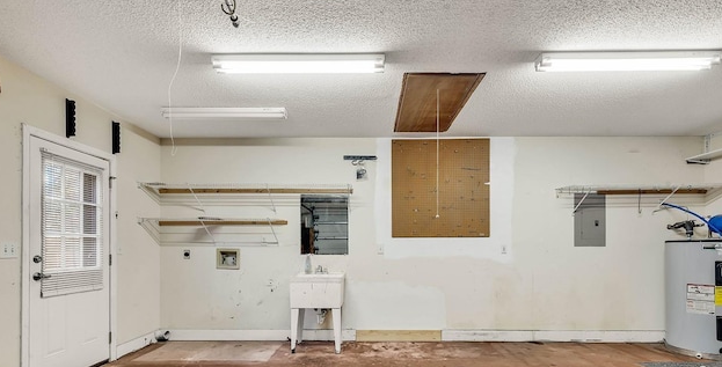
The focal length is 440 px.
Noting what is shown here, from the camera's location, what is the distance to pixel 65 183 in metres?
3.63

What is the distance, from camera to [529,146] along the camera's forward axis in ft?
17.2

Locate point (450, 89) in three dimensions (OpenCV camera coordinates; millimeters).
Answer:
(698, -735, 3473)

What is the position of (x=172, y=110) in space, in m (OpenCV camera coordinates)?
(-1.67, -0.65, 3.94)

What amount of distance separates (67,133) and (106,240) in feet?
3.56

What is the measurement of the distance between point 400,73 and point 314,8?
3.42 feet

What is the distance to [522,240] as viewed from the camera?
5162 millimetres

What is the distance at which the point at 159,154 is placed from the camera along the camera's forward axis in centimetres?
530

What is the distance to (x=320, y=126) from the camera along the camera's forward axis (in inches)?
187

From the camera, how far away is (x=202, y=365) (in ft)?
13.8

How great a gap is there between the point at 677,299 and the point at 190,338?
5.31 m

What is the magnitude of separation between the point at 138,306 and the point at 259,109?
256 cm

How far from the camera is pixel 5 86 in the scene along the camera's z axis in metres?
2.97

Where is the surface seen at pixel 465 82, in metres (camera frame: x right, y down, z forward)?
(0.78, -0.75, 3.31)

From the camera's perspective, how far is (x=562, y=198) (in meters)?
5.19

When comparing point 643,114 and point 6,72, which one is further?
point 643,114

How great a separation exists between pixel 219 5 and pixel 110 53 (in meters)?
1.06

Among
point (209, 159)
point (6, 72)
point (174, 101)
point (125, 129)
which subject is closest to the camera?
point (6, 72)

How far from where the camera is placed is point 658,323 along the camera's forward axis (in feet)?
16.4

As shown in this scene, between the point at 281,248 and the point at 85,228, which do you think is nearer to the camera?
the point at 85,228

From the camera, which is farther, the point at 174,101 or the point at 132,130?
the point at 132,130

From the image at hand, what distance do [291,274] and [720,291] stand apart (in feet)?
14.4

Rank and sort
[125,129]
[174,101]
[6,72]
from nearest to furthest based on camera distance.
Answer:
[6,72], [174,101], [125,129]
